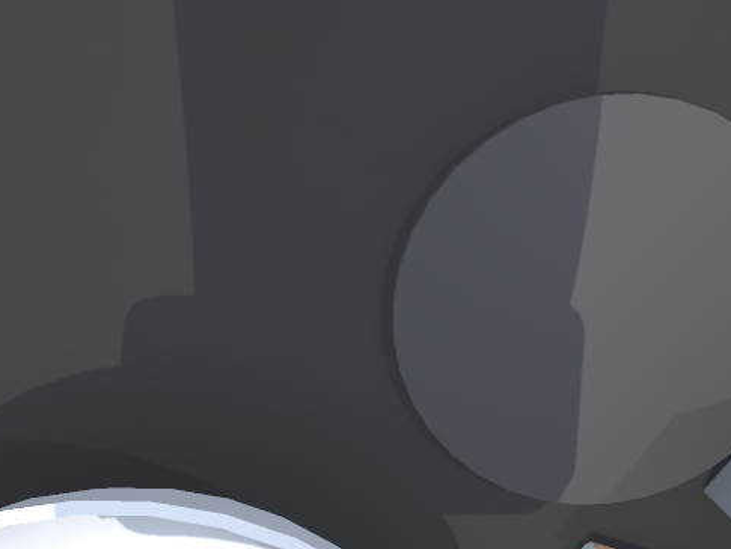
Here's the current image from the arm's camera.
Input: depth from camera for the spot at pixel column 18, row 457
Measure in meters.
Output: 0.183
Input: How far does the camera sit from the spot at pixel column 467, row 367? Measure in meters.
Output: 0.181
Input: Estimate the camera's range to the coaster seen at column 605, row 299. Measure in meters.
Output: 0.179
Input: Find the depth of the spot at pixel column 523, row 168. Measure in meters.
Output: 0.172
Input: The spot at pixel column 344, row 450 is how far from the camera? Measure in meters.
Output: 0.188
Input: Is it more than 0.079 metres from the camera to the spot at pixel column 110, row 355? (Y/N)
Output: Y
Input: From where this photo was taken, how far away is the spot at pixel column 354, row 389? Measure in meters.
Output: 0.185
Input: Quick sanity check: the spot at pixel column 149, row 153 more than 0.07 metres out from the camera? (Y/N)
Output: Y
